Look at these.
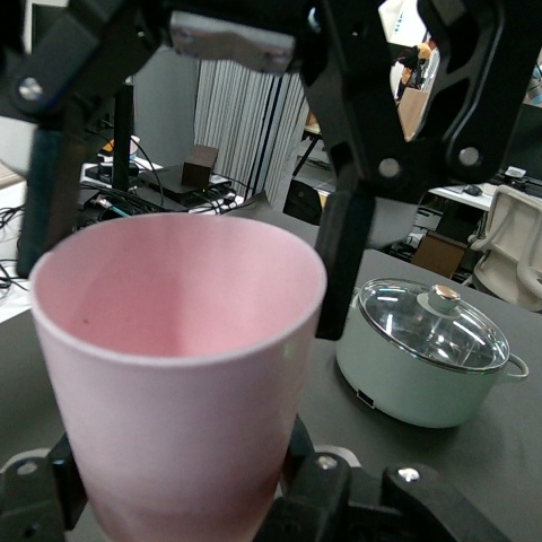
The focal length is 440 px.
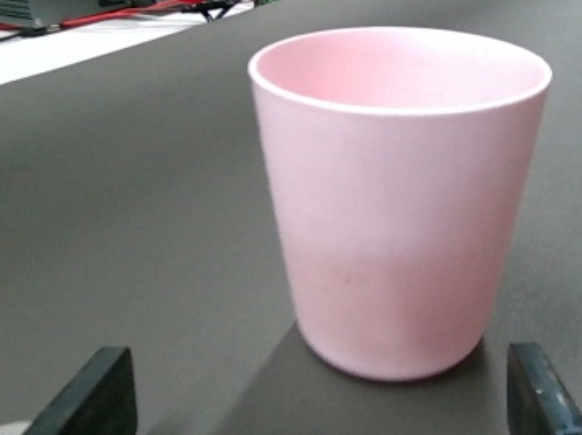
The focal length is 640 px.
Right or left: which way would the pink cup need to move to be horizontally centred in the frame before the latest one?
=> right
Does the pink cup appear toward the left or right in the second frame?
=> right
